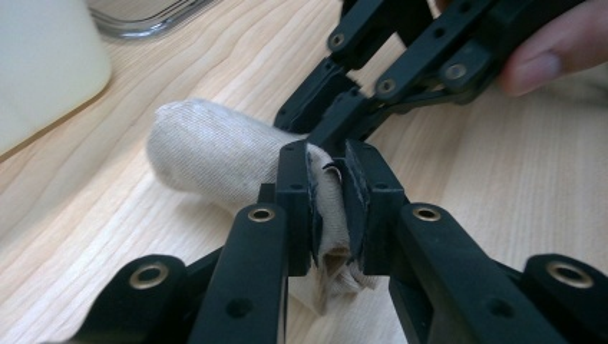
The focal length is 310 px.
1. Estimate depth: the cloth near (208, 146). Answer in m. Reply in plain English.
The cloth near (208, 146) appears at a camera distance of 0.094 m.
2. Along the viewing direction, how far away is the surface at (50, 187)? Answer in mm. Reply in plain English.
The camera sees the surface at (50, 187) at a depth of 137 mm.
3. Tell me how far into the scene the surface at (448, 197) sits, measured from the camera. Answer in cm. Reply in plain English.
The surface at (448, 197) lies at roughly 14.6 cm from the camera.
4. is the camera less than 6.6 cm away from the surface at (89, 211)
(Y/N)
N.
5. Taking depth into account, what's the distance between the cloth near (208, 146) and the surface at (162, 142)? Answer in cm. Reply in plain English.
Measured in 3D, the distance from the cloth near (208, 146) to the surface at (162, 142) is 1.5 cm.
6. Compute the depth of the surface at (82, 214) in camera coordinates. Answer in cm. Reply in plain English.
The surface at (82, 214) lies at roughly 13.0 cm from the camera.
